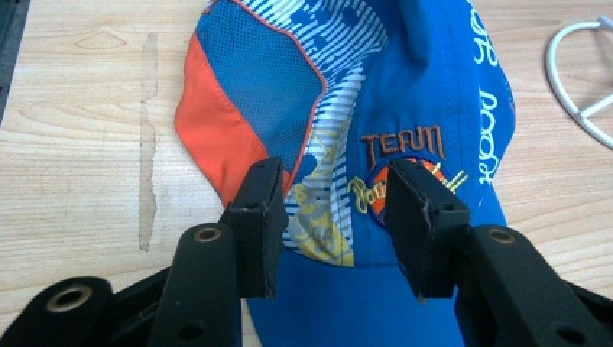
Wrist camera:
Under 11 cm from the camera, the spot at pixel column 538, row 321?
yes
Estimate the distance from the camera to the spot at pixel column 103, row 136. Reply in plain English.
Maybe 18.3 cm.
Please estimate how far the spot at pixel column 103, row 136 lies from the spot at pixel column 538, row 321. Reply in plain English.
approx 21.1 cm
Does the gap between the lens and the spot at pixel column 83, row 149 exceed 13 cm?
yes
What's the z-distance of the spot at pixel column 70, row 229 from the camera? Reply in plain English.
Close to 16.1 cm.
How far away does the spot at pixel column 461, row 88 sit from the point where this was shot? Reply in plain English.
Around 11.6 cm.
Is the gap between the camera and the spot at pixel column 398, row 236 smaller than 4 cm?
no
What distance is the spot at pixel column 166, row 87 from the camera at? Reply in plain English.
Looks like 20.1 cm.
